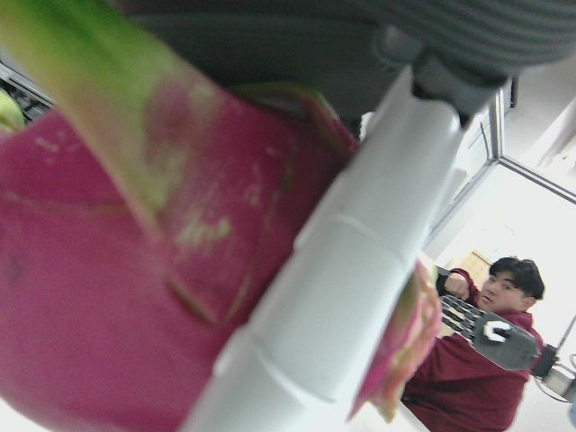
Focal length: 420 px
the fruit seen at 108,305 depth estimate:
7.6cm
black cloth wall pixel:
no black cloth wall visible
